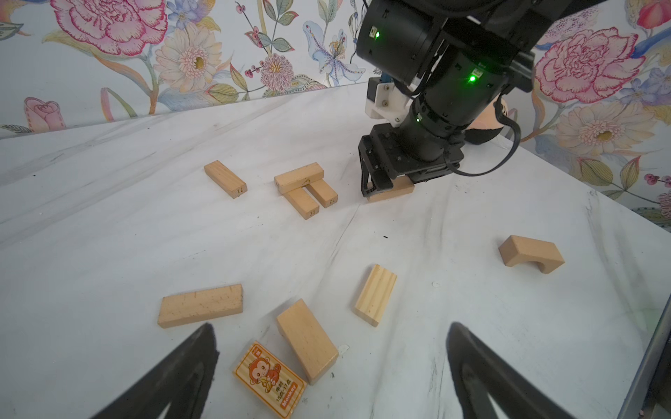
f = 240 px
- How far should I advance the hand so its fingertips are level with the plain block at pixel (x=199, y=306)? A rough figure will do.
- 11 cm
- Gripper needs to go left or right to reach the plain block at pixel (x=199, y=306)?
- Left
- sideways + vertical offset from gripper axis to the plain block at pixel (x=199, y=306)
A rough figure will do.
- Left: 13 cm / down: 10 cm
